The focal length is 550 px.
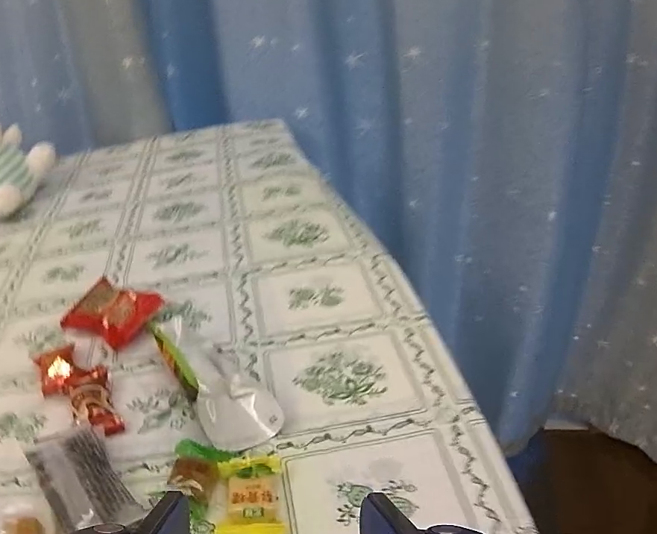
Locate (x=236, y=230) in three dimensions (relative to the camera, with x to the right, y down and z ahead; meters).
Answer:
(-0.080, -0.033, 0.486)

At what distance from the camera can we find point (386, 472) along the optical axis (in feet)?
0.867

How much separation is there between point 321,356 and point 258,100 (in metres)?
0.579

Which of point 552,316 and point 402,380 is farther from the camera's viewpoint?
point 552,316

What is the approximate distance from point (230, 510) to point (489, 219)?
743mm

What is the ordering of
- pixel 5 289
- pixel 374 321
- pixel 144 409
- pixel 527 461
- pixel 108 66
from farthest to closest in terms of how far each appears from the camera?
1. pixel 527 461
2. pixel 108 66
3. pixel 5 289
4. pixel 374 321
5. pixel 144 409

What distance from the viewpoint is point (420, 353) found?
340 millimetres

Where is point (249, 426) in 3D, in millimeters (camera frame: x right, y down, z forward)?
(-42, 86, 290)

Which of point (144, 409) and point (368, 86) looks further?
point (368, 86)

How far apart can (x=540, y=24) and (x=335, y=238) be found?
1.605 ft

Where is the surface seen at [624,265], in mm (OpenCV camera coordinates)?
(579, -25, 987)

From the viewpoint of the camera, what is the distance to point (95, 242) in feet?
1.611

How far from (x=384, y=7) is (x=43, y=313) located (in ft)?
2.089

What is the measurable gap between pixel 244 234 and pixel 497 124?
19.58 inches

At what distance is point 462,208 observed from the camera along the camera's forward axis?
0.900 meters

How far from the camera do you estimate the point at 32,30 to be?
0.756 meters

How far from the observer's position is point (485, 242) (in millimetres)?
908

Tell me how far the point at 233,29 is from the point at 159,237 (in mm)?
432

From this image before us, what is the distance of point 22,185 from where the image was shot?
0.579 metres

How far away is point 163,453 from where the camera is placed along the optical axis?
282 mm

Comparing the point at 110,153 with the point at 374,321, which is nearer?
the point at 374,321

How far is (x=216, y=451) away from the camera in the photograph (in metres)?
0.265

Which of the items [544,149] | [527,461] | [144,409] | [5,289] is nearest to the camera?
[144,409]
